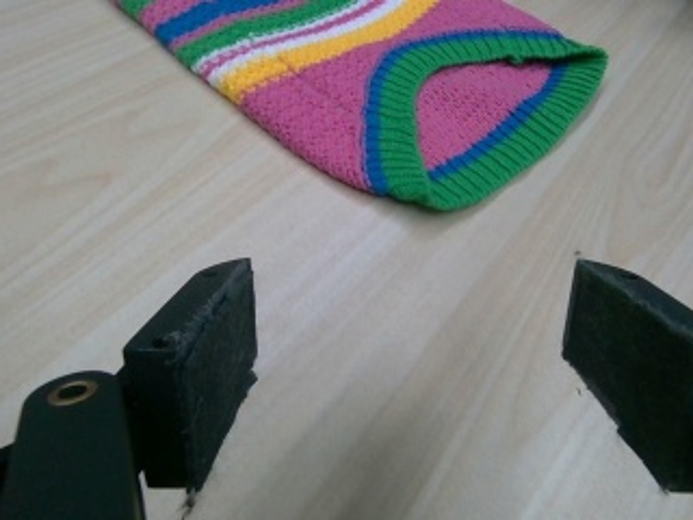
1. Need to know the nearer one: the point at (258,245) or the hem at (473,139).
the point at (258,245)
2. How far is the point at (237,81) from the hem at (473,139)? No need to be exact.
about 10 centimeters
3. Estimate the distance from the camera to the point at (118,349). No need to be exact.
about 14 centimeters
4. The point at (540,74) and the point at (462,449): which one is nearer to the camera?
the point at (462,449)
5. Which one is less deep in the scene, the point at (338,391) or the point at (607,29)?
the point at (338,391)
6. please estimate depth for the point at (237,81)
No need to be exact.
about 20 centimeters
7. What's the straight distance from the point at (540,74) over to the point at (338,391)? No need to be exact.
about 19 centimeters
